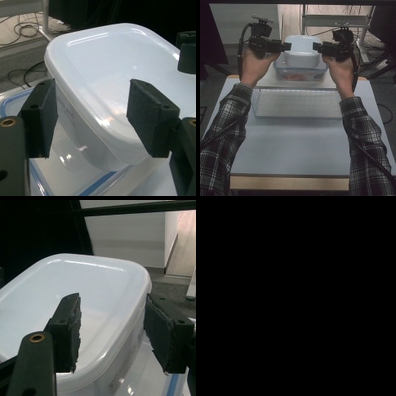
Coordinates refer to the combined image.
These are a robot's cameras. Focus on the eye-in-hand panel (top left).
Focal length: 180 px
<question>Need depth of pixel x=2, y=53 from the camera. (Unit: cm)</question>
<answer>153.5 cm</answer>
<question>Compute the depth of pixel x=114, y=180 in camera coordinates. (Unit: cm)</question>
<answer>15.3 cm</answer>
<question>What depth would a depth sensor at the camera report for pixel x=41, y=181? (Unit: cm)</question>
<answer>13.3 cm</answer>
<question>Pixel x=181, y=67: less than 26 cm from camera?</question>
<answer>Yes</answer>
